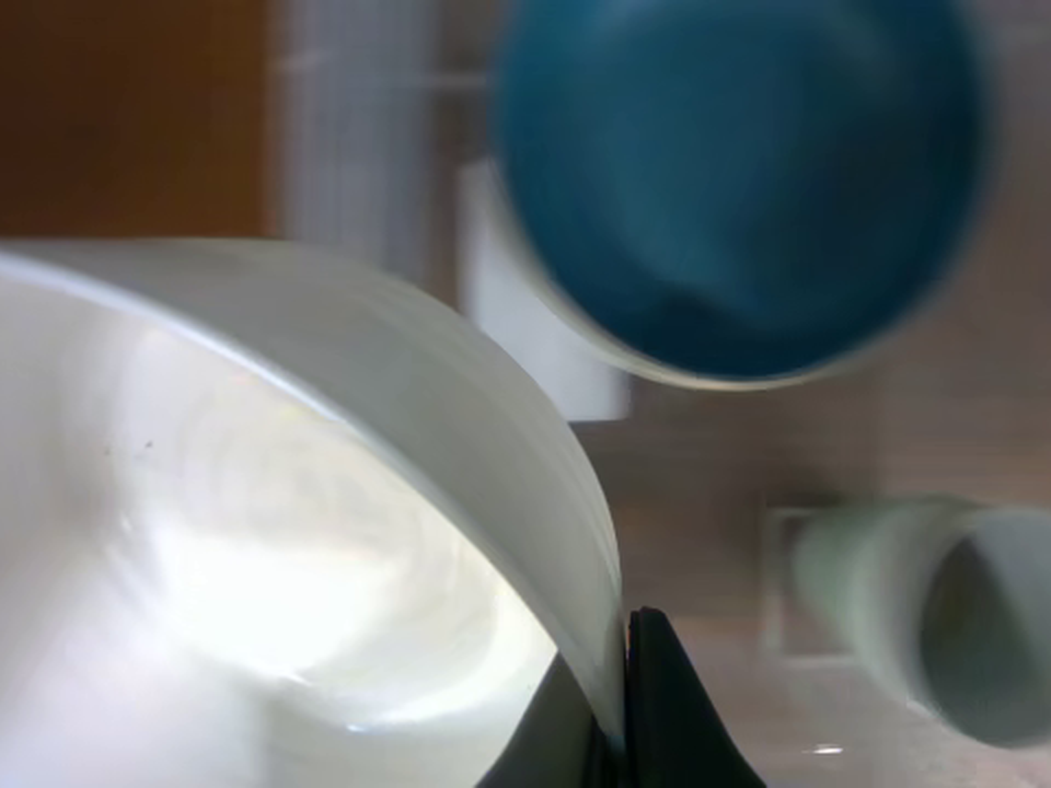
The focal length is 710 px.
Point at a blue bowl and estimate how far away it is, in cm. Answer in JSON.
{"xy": [741, 138], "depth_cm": 32.9}
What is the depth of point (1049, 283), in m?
0.384
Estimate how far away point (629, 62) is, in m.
0.319
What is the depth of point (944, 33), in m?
0.308
